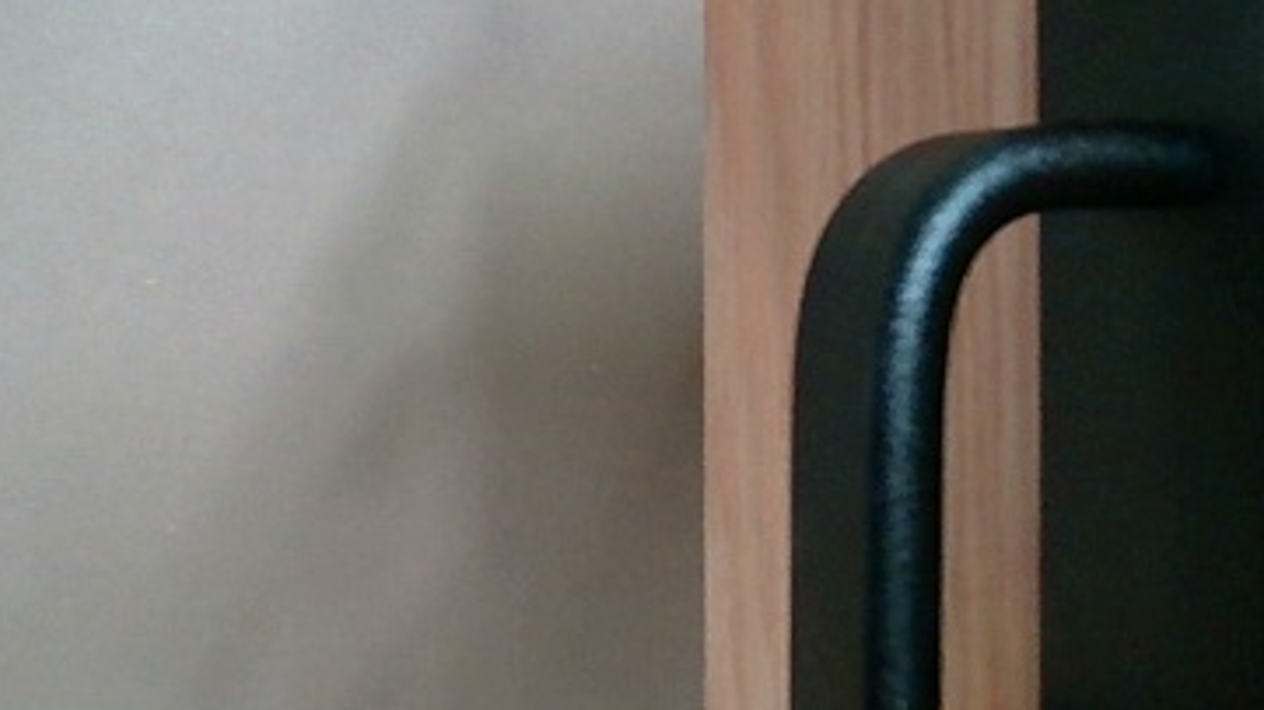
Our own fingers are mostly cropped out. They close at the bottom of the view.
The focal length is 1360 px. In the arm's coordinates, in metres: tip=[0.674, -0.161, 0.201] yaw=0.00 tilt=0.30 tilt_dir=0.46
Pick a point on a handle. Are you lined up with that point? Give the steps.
Handle: pixel (905, 557)
Going straight down, the gripper lands at: (241, 440)
Error right in the picture ≈ 0.024 m
Error up in the picture ≈ 0.032 m (as if seen from straight overhead; perspective puts the point's pixel below the landing spot)
Picture right, in the arm's axes = (cos(yaw), sin(yaw)) = (cos(0.00), sin(0.00)) = (1.000, 0.000)
Picture up, in the arm's axes = (-sin(yaw), cos(yaw)) = (0.000, 1.000)
Move = error right * picture right + error up * picture up = 0.024 * (1.000, 0.000) + 0.032 * (0.000, 1.000) = (0.024, 0.032) m
Goal = tip + move = (0.674, -0.161) + (0.024, 0.032) = (0.698, -0.129) m
Length of the move = sqrt(0.024^2 + 0.032^2) = 0.040 m
Lined up (within 0.02 m)? 0.040 >= 0.02, so no
